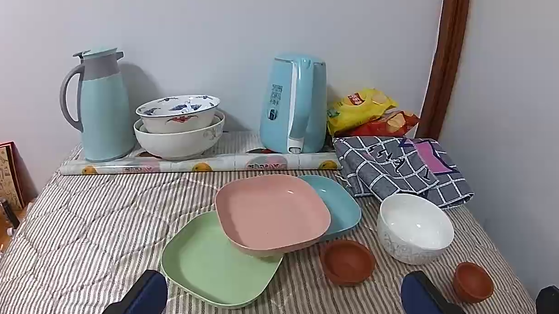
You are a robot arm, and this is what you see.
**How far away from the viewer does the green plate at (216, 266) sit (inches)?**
Roughly 13.7 in from the viewpoint.

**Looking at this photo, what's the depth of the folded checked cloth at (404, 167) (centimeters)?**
52.8 cm from the camera.

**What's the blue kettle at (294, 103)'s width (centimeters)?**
It's about 13.0 cm across.

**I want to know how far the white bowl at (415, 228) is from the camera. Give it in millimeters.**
It's 411 mm away.

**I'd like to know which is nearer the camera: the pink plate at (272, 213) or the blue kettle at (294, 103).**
The pink plate sits closer.

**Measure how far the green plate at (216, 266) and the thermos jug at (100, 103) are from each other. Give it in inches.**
I'd say 16.1 in.

